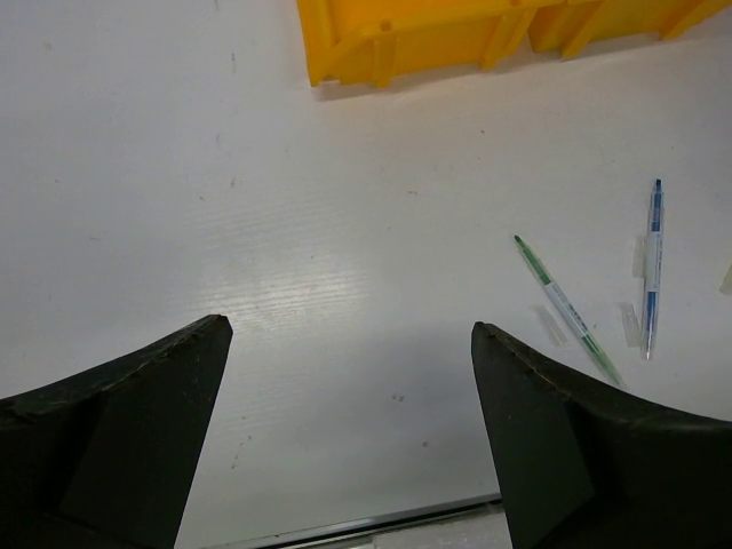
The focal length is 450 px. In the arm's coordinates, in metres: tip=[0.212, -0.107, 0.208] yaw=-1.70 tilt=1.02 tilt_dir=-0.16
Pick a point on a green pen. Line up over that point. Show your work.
Green pen: pixel (566, 312)
Where the gripper would land: (348, 336)
Gap right in the picture ≈ 0.169 m
Gap up in the picture ≈ 0.018 m
Picture right, in the arm's axes = (cos(yaw), sin(yaw)) = (cos(-1.70), sin(-1.70)) = (-0.129, -0.992)
Picture up, in the arm's axes = (-sin(yaw), cos(yaw)) = (0.992, -0.129)
Move = gap right × picture right + gap up × picture up = 0.169 × (-0.129, -0.992) + 0.018 × (0.992, -0.129) = (-0.004, -0.170) m
Target = tip + move = (0.212, -0.107) + (-0.004, -0.170) = (0.208, -0.277) m
Length of the move = √((-0.004)² + (-0.170)²) = 0.170 m
Lined up before moving (within 0.02 m)? 0.170 ≥ 0.02, so no
